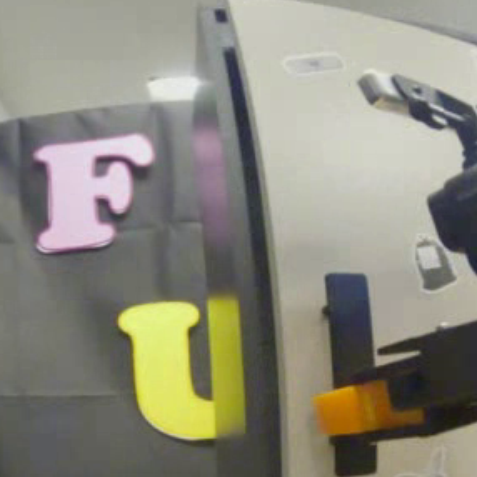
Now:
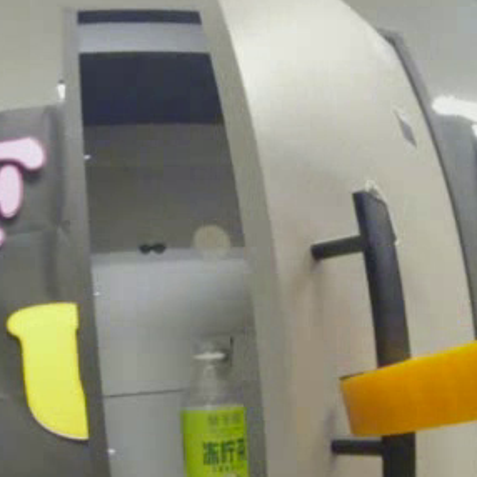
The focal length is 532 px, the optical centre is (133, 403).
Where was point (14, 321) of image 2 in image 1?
[125, 318]
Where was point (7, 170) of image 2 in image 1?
[116, 167]
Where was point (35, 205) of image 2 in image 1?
[146, 203]
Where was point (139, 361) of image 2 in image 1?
hidden
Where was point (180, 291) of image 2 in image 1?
hidden
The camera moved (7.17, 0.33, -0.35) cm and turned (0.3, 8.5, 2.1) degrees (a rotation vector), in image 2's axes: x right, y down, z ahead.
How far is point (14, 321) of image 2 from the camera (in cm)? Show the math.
In image 1: (125, 318)
Lens distortion: too large to triangulate
Depth by eye ~ 114.2 cm
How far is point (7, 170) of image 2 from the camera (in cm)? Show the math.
In image 1: (116, 167)
Lens distortion: too large to triangulate
Depth by eye ~ 117.1 cm
